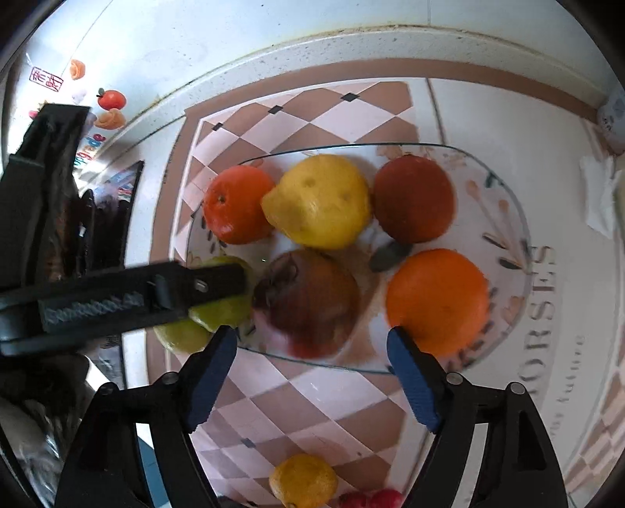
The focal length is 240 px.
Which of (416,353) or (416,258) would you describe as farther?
(416,258)

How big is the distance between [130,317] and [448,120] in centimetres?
26.3

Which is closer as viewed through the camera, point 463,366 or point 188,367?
point 188,367

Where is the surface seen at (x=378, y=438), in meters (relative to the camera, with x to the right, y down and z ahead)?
(0.058, 0.148, 0.162)

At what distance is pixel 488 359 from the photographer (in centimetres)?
14.1

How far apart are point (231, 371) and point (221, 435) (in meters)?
0.09

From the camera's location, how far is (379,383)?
169 mm

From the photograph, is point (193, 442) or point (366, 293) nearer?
point (366, 293)

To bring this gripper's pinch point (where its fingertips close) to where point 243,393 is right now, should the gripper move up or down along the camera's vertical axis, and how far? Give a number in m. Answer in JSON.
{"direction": "down", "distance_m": 0.089}

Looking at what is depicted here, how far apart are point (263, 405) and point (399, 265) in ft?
0.58

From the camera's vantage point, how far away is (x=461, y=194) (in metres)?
0.15

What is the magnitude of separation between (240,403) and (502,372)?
24.3cm

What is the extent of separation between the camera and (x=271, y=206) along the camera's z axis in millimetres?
143

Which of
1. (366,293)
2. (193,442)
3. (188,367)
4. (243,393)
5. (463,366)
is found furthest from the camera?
(193,442)

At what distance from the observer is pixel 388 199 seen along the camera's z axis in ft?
0.42

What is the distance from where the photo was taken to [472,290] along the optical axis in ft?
0.35

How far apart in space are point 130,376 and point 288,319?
359mm

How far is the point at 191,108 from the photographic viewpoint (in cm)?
27.8

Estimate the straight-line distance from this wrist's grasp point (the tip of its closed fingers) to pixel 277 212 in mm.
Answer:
72

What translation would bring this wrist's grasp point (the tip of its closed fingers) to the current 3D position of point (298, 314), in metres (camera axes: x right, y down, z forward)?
(-0.007, -0.012, -0.009)

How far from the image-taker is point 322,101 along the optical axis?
0.21m

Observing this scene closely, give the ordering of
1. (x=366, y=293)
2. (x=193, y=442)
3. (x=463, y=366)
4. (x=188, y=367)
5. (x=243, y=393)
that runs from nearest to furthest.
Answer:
(x=188, y=367) → (x=463, y=366) → (x=366, y=293) → (x=243, y=393) → (x=193, y=442)

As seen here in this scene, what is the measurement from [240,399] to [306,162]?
0.22m

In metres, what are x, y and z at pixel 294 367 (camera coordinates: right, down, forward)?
(-0.014, 0.087, 0.193)

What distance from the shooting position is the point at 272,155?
18.8 cm

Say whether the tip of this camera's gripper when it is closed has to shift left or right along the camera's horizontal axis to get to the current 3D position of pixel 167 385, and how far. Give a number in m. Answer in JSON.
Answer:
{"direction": "left", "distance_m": 0.051}

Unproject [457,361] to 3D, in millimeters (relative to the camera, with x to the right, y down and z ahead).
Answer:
(96, 63, 129)
